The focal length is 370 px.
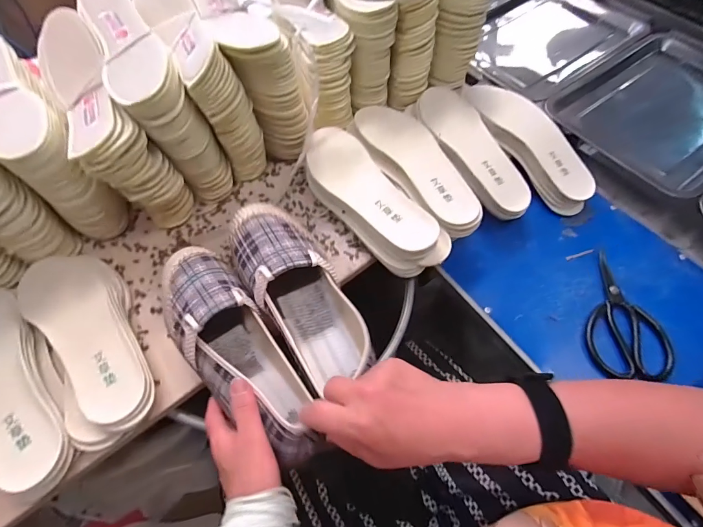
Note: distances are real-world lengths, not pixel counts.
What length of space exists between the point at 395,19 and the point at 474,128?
195mm

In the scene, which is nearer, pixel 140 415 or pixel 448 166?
pixel 140 415

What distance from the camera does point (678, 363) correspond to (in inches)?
18.05

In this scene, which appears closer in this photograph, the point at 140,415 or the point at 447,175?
the point at 140,415

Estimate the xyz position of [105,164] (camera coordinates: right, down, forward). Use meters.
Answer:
(-0.260, -0.104, 0.388)

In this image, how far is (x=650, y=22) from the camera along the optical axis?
729 millimetres

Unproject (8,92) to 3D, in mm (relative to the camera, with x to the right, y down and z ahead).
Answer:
(-399, -198, 428)

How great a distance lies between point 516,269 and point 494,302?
6.3 cm

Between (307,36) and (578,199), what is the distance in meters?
0.460

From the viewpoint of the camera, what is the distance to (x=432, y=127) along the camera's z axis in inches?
22.74

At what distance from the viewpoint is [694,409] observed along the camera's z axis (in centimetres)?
23.6

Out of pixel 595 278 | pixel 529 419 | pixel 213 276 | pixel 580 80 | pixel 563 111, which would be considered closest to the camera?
pixel 529 419

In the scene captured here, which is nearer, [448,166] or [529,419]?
[529,419]

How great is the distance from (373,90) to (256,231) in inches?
13.97

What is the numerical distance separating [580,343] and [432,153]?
325 millimetres

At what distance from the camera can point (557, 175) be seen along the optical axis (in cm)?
56.9

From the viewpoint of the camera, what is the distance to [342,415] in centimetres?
26.2

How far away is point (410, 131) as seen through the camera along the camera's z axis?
1.835 ft

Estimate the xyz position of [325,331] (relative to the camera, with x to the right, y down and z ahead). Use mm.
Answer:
(-28, 74, 400)

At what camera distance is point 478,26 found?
55.9cm

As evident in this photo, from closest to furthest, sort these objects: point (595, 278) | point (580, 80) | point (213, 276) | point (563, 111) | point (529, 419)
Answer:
point (529, 419) < point (213, 276) < point (595, 278) < point (563, 111) < point (580, 80)

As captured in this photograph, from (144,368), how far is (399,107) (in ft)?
1.826

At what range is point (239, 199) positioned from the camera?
0.558m
